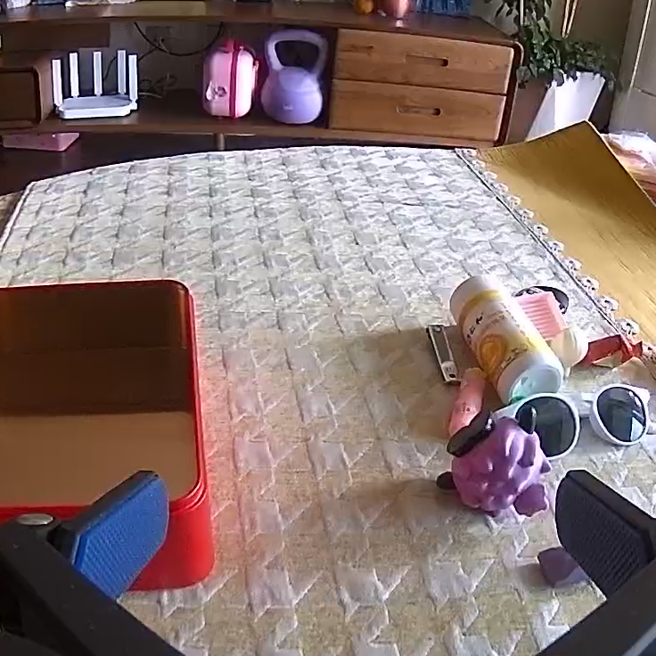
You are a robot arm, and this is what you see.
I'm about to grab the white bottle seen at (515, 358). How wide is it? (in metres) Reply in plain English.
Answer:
The estimated width of the white bottle seen at (515, 358) is 0.044 metres.
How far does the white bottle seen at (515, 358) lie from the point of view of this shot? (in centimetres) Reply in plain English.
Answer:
The white bottle seen at (515, 358) appears at a camera distance of 41.1 centimetres.
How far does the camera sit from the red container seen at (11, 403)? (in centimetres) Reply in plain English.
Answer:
From the lens, the red container seen at (11, 403) is about 38.1 centimetres away.
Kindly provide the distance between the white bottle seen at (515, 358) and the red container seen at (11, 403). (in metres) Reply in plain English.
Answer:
The direct distance between the white bottle seen at (515, 358) and the red container seen at (11, 403) works out to 0.321 metres.
